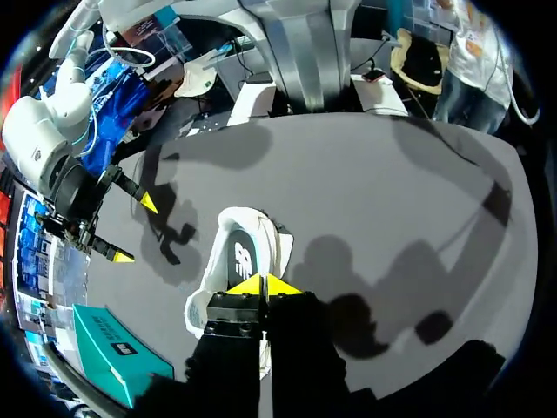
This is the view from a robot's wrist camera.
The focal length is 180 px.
[request] Please report the distance between the lens and the surface at 263,131. Tell me briefly.
[reply] The depth is 40.3 centimeters.
[request] Please compute the straight-line distance between the surface at 318,268 and the surface at 191,202. Tell me briefly.
[reply] The distance is about 30.2 centimeters.
[request] What is the direct line distance between the surface at 411,314 and the surface at 420,134? Tell me briefly.
[reply] ~35.8 centimeters
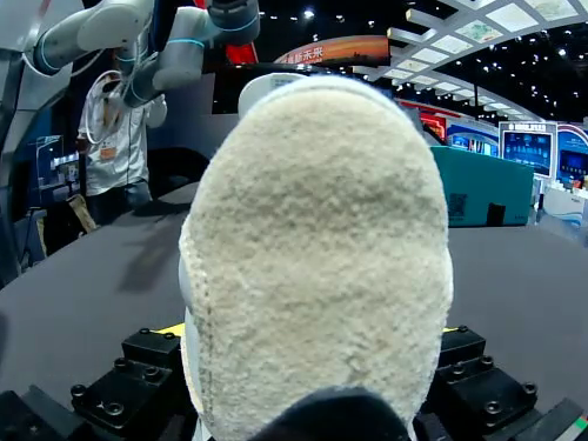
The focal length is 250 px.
[request] Please report the distance between the lens and the surface at 479,275. Tell me briefly.
[reply] The depth is 21.1 centimeters.
[request] Please compute the straight-line distance between the surface at 496,117 and the surface at 479,275. Tell me briefly.
[reply] The distance is about 774.2 centimeters.
[request] What is the direct line distance between the surface at 152,280 and the surface at 466,74? Tell me briefly.
[reply] ~719.8 centimeters
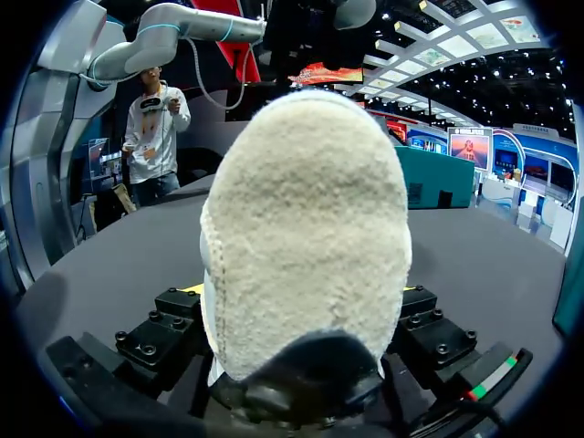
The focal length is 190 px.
[request] Please report the distance between the lens and the surface at 221,114. Tell me briefly.
[reply] The depth is 230.7 centimeters.
[request] Please compute the straight-line distance between the surface at 192,91 and the surface at 160,262. Tell me briefly.
[reply] The distance is about 299.6 centimeters.
[request] What is the direct line distance between the surface at 427,152 and the surface at 213,213? Tell me briefly.
[reply] ~46.4 centimeters
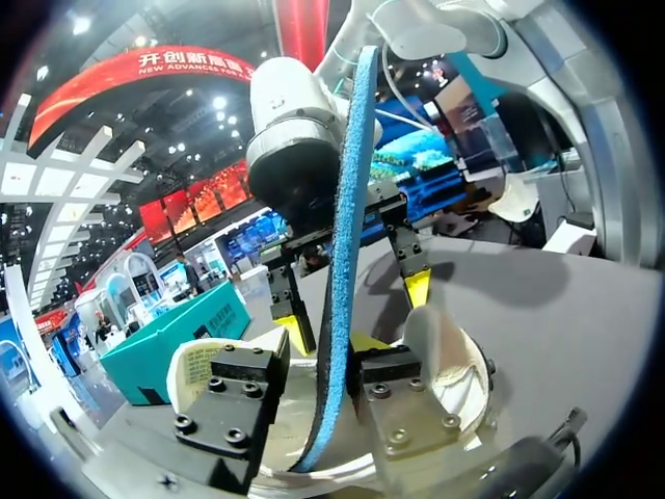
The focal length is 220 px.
[request] Please report the distance between the lens and the surface at 248,226. Tell me briefly.
[reply] The depth is 623.3 centimeters.
[request] Please compute the straight-line distance between the surface at 161,107 and the surface at 357,363. Tell me briefly.
[reply] The distance is about 607.4 centimeters.
[request] What is the direct line distance between the surface at 481,162 and the surface at 491,323? Tell me briefly.
[reply] ~527.6 centimeters
